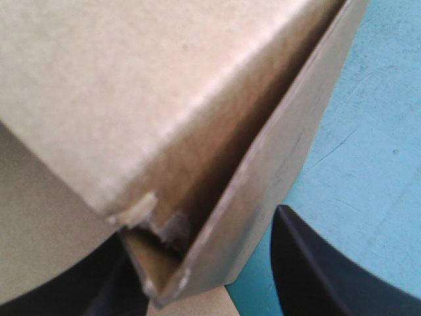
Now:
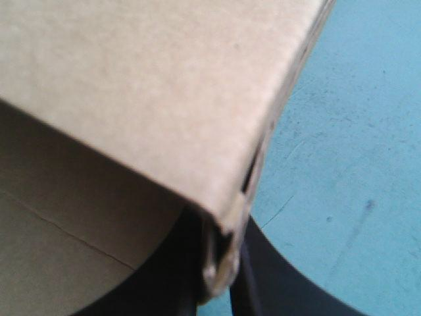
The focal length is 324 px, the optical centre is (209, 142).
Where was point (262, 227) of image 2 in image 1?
[321, 159]
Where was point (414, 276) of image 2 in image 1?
out of view
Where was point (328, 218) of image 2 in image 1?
[395, 150]
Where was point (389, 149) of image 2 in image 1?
out of view
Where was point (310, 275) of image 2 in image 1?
[371, 203]
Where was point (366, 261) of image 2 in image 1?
out of view
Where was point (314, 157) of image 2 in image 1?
[381, 91]
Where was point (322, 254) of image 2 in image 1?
[386, 184]
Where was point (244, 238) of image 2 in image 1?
on the gripper
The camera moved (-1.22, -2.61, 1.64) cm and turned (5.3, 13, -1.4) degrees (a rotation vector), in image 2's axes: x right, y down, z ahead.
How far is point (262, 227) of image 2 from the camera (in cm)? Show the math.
Match in image 1: (321, 159)
Lens distortion: small
Corrected for the turn = (321, 159) rotated by (-5.3, -13, 1.4) degrees = (243, 190)
Disparity in y = 190 - 227 = -37 px
Pixels from centre = 190 - 142 = 48 px
Depth = (focal length * move down - pixels from centre * move ahead) / disparity = (324 * (-2.61) - 48 * 1.64) / (-37) = (-845.64 - 78.72) / (-37) = -924.36 / (-37) = 25.0 cm
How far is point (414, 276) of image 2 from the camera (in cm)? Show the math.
Match in image 1: out of view, so can't triangulate
Estimated depth ~ 24.2 cm
